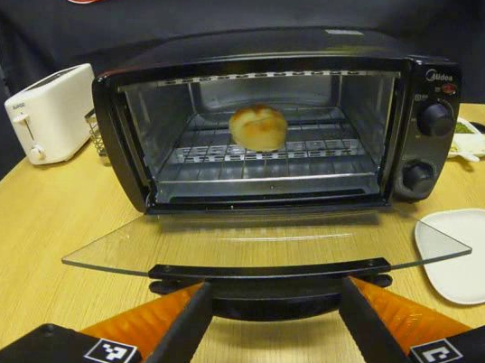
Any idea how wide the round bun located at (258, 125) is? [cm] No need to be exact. About 6 centimetres
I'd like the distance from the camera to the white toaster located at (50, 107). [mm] About 379 millimetres
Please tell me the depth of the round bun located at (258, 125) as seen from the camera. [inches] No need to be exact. About 12 inches
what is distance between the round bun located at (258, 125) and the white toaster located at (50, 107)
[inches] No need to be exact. About 15 inches
